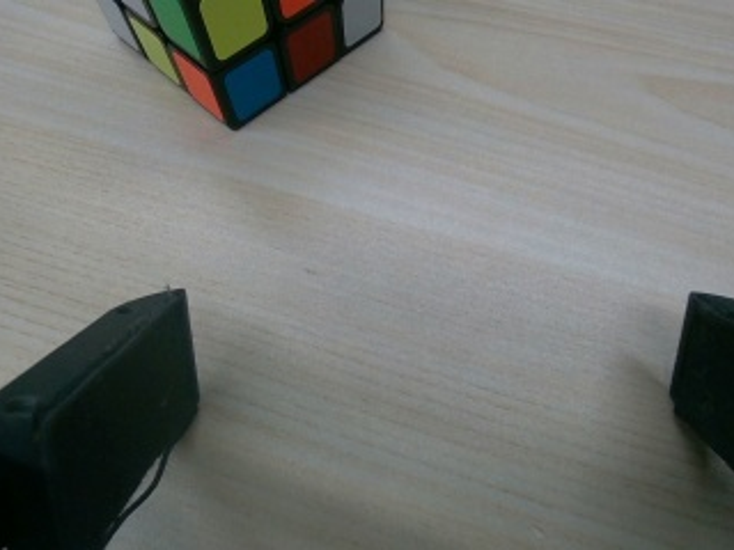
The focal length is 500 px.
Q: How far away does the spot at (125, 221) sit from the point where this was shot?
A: Roughly 12.0 cm.
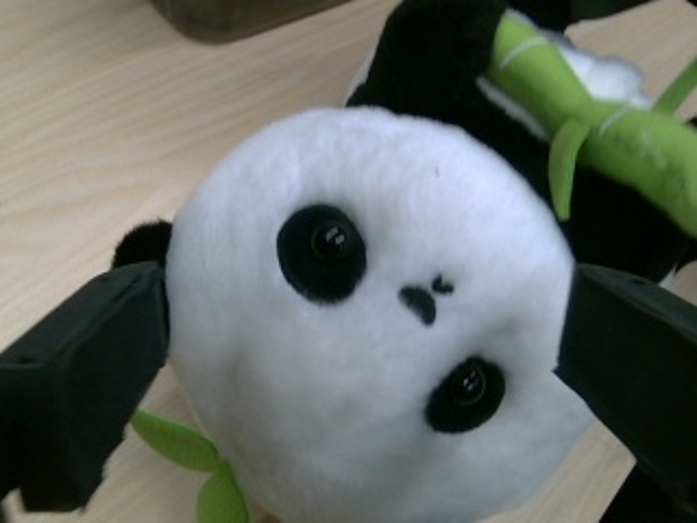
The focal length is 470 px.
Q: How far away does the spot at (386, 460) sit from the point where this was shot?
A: Roughly 11.4 cm.
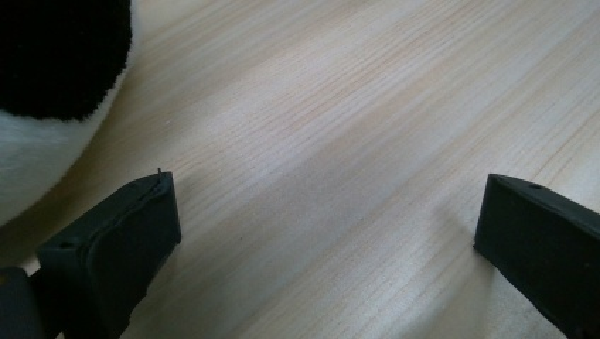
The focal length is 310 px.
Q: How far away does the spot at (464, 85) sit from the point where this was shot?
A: Roughly 12.6 cm.
